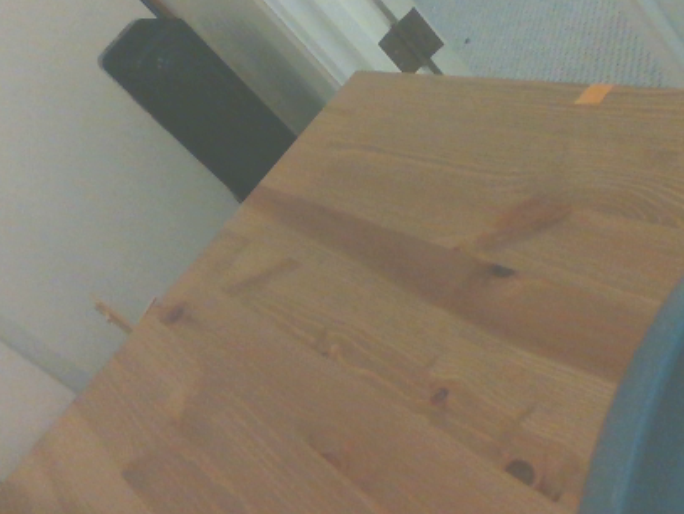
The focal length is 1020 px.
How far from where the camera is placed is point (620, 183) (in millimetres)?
538

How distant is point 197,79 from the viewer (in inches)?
92.96

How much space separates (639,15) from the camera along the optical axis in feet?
3.741

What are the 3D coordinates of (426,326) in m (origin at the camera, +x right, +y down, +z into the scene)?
(0.047, 0.039, 0.572)

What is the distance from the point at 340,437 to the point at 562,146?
0.213 metres

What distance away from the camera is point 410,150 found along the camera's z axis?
0.727 m

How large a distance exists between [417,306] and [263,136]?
190.7 centimetres

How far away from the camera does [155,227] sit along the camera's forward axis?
2821mm

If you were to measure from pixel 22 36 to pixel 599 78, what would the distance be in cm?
142.3

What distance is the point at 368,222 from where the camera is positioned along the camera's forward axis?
0.698 m

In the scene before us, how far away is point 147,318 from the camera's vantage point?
857 millimetres

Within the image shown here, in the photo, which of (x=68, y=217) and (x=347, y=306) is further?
(x=68, y=217)

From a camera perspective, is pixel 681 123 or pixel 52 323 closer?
pixel 681 123

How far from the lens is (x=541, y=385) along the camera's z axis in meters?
0.479

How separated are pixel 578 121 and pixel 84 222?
2277 millimetres

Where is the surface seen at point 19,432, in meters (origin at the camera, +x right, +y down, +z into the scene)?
(-0.857, 0.467, 2.759)

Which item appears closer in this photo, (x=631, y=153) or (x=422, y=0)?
(x=631, y=153)
